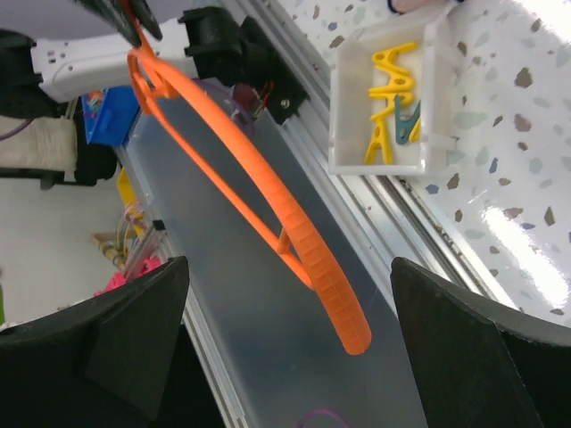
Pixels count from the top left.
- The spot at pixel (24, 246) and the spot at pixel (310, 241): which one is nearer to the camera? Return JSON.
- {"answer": "spot at pixel (310, 241)"}
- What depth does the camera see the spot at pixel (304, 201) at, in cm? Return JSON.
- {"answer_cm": 54.4}
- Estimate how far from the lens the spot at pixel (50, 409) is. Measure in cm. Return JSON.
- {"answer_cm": 6.6}
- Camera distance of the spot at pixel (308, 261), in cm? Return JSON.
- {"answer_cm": 15.8}
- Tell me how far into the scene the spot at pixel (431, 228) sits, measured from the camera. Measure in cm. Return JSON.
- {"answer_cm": 41.7}
